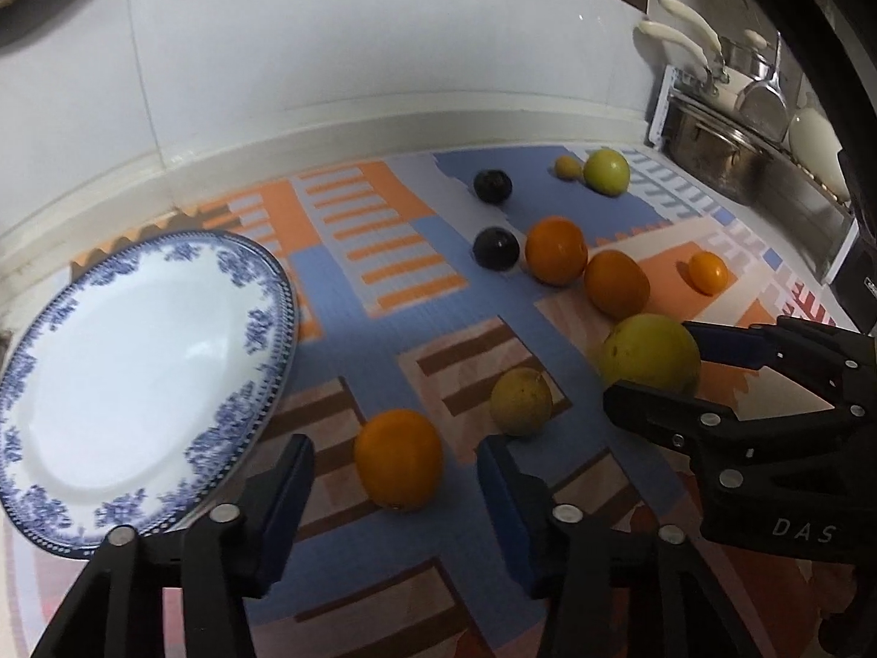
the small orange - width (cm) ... 3.0
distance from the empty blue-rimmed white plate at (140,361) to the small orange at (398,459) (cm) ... 15.2
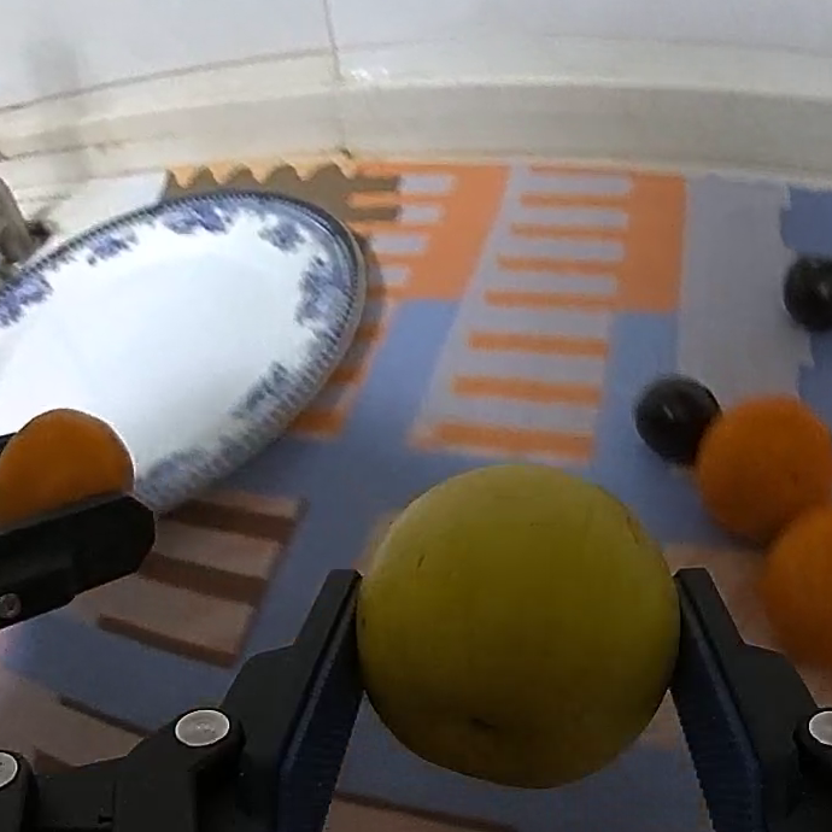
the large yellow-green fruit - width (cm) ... 4.5
